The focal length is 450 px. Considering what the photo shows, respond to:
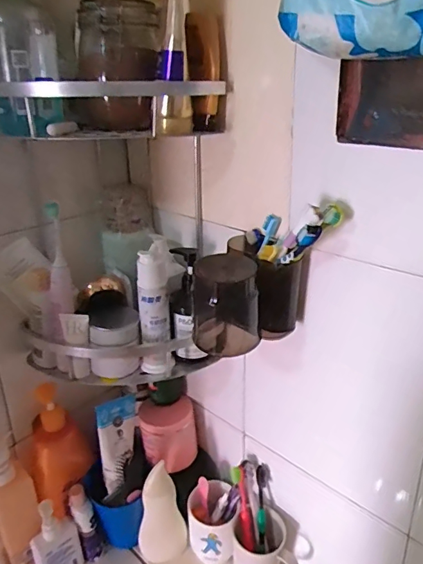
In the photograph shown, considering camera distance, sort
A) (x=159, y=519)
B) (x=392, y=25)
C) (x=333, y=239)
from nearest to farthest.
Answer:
1. (x=392, y=25)
2. (x=333, y=239)
3. (x=159, y=519)

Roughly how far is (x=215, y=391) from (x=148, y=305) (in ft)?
0.742

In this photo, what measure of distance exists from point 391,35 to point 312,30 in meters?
0.060

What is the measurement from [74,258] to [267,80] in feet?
1.228

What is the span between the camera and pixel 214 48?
1.543 ft

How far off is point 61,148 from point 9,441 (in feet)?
1.439

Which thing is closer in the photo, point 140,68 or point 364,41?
point 364,41

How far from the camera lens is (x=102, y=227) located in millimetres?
676

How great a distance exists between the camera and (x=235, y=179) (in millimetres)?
550

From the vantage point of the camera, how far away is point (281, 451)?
68.5 cm

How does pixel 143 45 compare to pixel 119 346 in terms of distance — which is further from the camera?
pixel 119 346

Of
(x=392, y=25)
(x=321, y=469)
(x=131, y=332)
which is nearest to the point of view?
(x=392, y=25)

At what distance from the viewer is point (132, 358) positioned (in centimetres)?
60.4

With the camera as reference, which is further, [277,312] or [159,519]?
[159,519]

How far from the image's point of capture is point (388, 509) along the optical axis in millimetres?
573

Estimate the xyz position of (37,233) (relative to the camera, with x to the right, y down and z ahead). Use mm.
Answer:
(-229, -64, 584)

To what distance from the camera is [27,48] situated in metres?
0.450

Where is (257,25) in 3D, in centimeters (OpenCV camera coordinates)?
(4.8, -26.7, 45.2)

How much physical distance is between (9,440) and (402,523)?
53.5 cm

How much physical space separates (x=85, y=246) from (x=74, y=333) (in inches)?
6.00

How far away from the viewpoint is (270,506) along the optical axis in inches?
27.75

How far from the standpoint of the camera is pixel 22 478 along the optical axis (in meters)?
0.675

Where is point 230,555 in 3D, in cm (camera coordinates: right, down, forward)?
(2.9, 41.9, 71.0)
